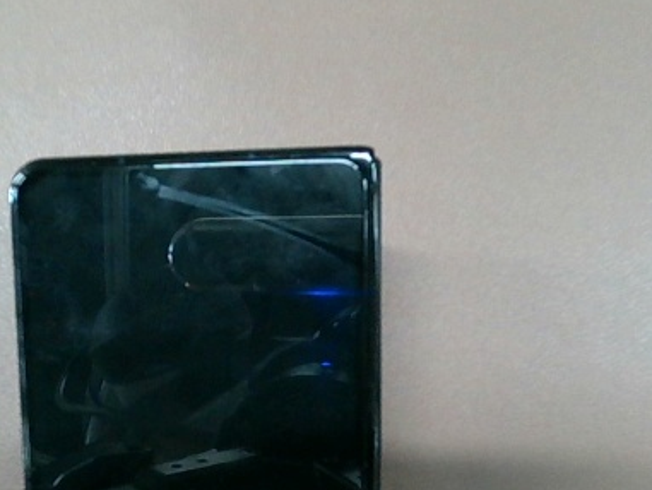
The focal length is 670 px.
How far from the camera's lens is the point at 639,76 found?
0.202 m

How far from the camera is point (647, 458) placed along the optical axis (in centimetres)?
18.4

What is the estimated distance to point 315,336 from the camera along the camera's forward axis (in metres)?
0.121

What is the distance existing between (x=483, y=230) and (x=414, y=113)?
37 millimetres

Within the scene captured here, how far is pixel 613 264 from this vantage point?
0.191 metres

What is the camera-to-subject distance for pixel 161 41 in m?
0.180

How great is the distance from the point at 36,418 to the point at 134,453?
0.066 ft

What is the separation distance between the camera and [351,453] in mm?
121

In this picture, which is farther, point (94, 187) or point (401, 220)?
point (401, 220)

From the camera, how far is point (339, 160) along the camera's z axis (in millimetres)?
122

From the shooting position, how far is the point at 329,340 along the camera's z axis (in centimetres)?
12.1

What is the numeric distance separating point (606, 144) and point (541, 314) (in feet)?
0.168

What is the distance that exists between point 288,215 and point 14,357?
0.088 m

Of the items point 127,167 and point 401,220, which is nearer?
point 127,167

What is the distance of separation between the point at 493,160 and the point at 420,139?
0.021 meters

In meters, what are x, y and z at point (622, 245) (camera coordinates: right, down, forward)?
(0.080, 0.001, 0.193)

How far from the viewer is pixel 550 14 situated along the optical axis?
0.656ft

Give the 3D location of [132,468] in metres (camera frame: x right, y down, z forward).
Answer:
(-0.037, 0.042, 0.119)

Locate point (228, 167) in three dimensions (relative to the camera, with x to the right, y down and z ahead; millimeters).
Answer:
(-18, -14, 121)

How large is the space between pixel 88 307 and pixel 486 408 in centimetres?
11.0
